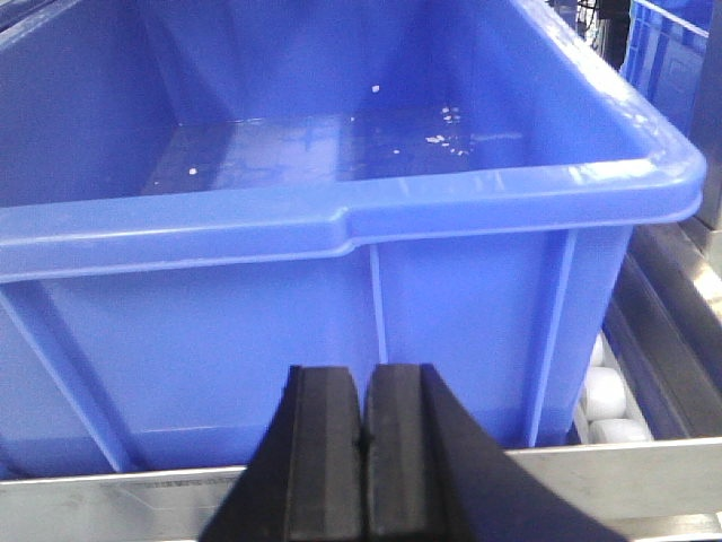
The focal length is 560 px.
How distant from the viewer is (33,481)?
0.266 metres

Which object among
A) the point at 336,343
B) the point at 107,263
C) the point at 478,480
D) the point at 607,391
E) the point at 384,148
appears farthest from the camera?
the point at 384,148

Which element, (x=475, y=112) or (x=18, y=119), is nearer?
(x=18, y=119)

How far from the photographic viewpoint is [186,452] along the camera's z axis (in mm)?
272

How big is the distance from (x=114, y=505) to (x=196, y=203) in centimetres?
17.4

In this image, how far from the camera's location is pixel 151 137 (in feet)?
1.846

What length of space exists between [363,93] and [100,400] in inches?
18.25

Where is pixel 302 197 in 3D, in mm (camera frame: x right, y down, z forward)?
(-19, -18, 180)

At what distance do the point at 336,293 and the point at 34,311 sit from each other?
0.113m

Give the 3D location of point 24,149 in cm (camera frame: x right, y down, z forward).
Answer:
(-21.6, -6.6, 36.0)

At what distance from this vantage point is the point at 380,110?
2.067ft

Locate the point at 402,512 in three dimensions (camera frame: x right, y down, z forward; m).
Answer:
(0.005, 0.035, 0.075)

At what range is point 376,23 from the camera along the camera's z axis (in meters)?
0.584

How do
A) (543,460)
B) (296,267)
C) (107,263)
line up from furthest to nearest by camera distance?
(543,460) → (296,267) → (107,263)

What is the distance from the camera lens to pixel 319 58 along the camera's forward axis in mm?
603

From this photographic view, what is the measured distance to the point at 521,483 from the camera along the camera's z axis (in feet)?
0.244

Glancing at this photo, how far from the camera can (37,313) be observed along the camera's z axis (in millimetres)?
211

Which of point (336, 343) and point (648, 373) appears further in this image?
point (648, 373)

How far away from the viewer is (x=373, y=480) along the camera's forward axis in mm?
80

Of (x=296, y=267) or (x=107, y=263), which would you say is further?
(x=296, y=267)

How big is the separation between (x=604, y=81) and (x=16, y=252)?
0.225 meters

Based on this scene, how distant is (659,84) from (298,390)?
1.052 metres

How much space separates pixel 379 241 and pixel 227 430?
0.447 ft
